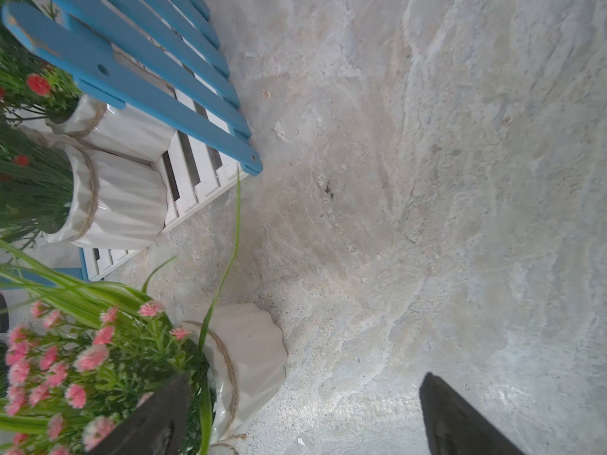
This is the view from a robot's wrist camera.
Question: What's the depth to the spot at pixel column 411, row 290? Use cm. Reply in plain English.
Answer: Its depth is about 19.0cm.

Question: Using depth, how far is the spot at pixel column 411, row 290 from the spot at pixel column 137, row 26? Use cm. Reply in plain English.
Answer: Roughly 26.2cm in a straight line.

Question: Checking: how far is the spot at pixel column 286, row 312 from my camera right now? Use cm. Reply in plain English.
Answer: 23.2cm.

